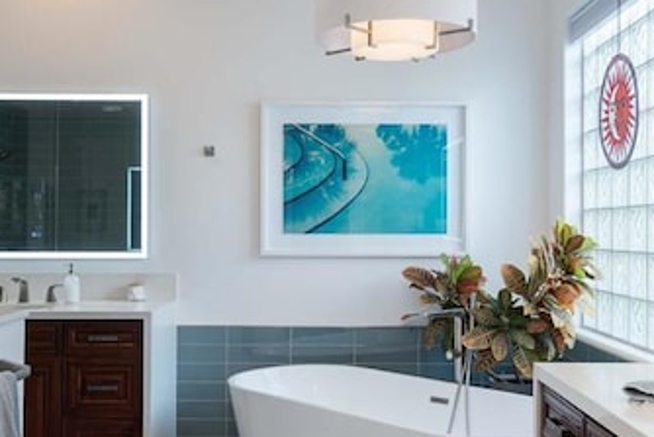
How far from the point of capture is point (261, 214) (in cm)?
405

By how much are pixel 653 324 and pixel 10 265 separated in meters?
3.38

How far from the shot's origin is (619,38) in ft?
10.6

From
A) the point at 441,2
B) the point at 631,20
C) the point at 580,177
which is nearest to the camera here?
the point at 441,2

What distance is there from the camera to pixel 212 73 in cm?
412

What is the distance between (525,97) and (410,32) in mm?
1818

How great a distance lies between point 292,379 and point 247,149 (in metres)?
1.31

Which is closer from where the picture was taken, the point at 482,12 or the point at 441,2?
the point at 441,2

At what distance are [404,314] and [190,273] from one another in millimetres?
1238

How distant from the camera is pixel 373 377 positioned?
379cm

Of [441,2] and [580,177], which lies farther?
[580,177]

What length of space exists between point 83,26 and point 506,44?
240cm

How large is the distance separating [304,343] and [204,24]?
1899mm

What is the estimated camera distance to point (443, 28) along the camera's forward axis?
7.91 feet

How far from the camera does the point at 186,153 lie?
4.10 metres

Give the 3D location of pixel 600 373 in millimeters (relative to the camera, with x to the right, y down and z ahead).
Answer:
(728, 412, 1822)

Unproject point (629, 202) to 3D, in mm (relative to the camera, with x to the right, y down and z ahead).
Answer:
(1377, -70, 3153)

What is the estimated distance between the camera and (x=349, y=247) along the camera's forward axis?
4024 millimetres

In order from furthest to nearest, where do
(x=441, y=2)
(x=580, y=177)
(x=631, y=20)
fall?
1. (x=580, y=177)
2. (x=631, y=20)
3. (x=441, y=2)

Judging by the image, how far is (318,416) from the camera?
2.94 m

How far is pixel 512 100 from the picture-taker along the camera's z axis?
405 centimetres

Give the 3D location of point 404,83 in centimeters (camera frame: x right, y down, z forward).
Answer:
(44, -76, 405)

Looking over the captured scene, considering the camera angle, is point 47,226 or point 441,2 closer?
point 441,2
